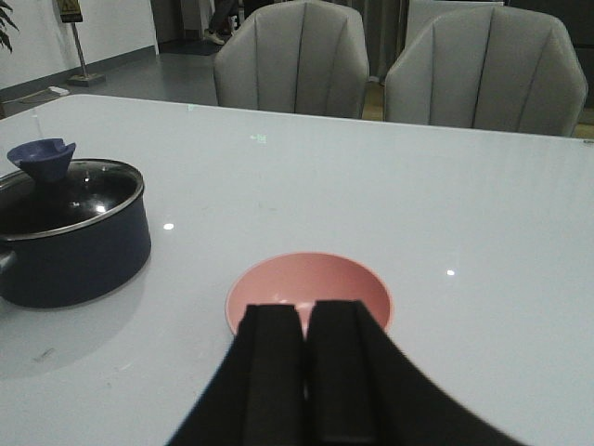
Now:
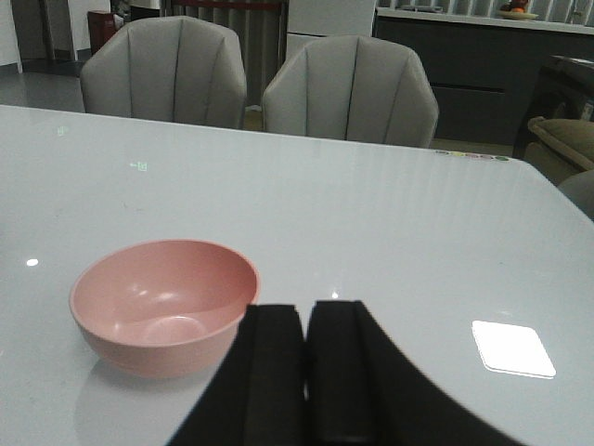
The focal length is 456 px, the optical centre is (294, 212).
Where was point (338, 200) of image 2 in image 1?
[467, 202]
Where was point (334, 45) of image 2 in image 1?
[465, 19]
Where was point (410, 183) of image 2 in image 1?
[551, 182]
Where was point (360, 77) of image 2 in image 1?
[494, 53]
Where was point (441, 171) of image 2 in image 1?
[588, 167]
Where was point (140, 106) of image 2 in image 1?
[265, 92]
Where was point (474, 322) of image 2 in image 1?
out of view
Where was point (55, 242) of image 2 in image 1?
[203, 241]
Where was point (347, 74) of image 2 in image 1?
[479, 50]
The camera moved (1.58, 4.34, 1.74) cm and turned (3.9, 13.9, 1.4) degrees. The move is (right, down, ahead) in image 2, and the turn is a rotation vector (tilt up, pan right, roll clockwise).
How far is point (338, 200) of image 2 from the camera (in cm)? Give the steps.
Same point in image 1: (467, 202)
Lens distortion: small
Corrected for the turn = (467, 202) rotated by (-3.9, -13.9, -1.4) degrees = (349, 230)
Shift in y = 230 - 200 = 30 px
Pixels from centre = 230 - 212 = 18 px
Depth = (focal length × move down - pixels from centre × move ahead) / shift = (456 × 4.34 - 18 × 1.74) / 30 = (1979.04 - 31.32) / 30 = 1947.72 / 30 = 64.9 cm
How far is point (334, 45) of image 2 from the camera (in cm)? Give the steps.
Same point in image 1: (465, 19)
Lens distortion: small
Corrected for the turn = (465, 19) rotated by (-3.9, -13.9, -1.4) degrees = (341, 62)
Shift in y = 62 - 45 = 17 px
Pixels from centre = 62 - 212 = -150 px
Depth = (focal length × move down - pixels from centre × move ahead) / shift = (456 × 4.34 - (-150) × 1.74) / 17 = (1979.04 - (-261)) / 17 = 2240.04 / 17 = 131.8 cm
